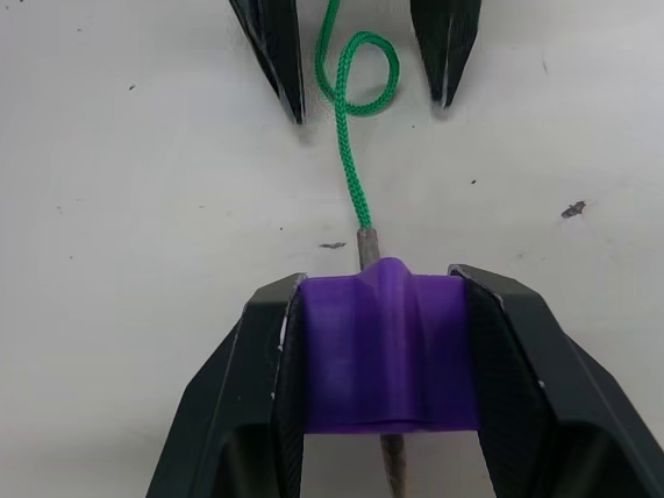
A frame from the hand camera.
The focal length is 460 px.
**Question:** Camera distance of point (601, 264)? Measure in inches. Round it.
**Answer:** 4

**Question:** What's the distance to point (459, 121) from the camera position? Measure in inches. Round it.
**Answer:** 5

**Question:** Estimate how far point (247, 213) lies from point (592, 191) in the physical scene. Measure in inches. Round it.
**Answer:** 3

